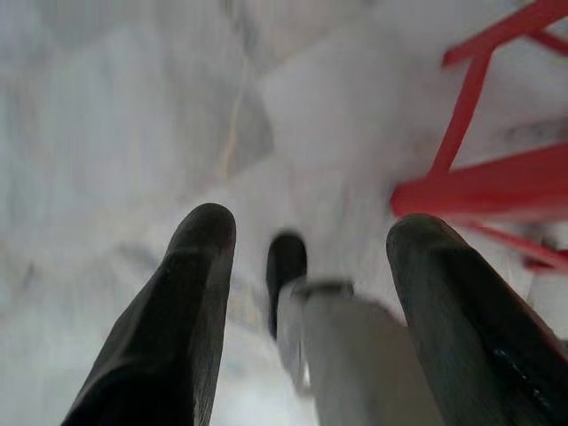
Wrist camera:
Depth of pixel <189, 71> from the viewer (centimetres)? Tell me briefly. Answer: Looks like 61.3 cm.
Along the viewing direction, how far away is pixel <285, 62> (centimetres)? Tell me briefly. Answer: Roughly 62.4 cm.
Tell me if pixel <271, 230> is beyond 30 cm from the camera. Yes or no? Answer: yes
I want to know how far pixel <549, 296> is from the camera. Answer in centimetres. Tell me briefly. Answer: Looks like 67.2 cm.
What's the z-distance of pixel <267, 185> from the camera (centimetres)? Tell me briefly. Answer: About 62.7 cm.
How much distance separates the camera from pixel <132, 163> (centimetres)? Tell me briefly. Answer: Pixel <132, 163> sits about 61.0 cm away.
